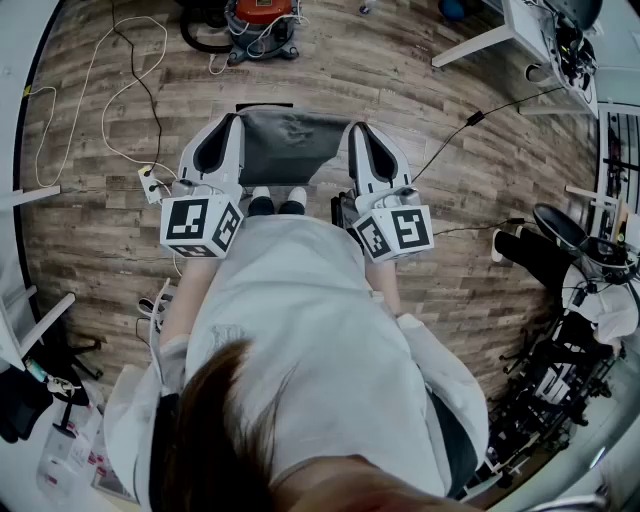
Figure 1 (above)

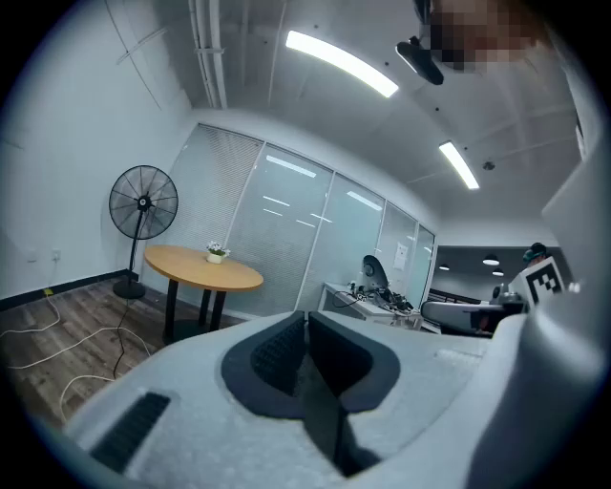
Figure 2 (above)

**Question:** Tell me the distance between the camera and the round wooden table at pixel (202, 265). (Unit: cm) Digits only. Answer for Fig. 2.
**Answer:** 95

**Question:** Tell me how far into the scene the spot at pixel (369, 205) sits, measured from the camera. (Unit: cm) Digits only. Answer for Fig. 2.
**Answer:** 226

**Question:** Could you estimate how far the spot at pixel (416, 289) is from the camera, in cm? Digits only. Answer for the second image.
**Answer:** 274

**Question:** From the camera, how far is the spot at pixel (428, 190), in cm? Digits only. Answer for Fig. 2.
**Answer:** 285

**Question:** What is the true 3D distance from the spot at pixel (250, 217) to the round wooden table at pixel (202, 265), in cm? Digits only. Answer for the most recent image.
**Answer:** 92

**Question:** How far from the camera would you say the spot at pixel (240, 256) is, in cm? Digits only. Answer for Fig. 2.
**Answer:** 169

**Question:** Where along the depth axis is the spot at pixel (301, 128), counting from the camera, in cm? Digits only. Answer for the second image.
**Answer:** 192

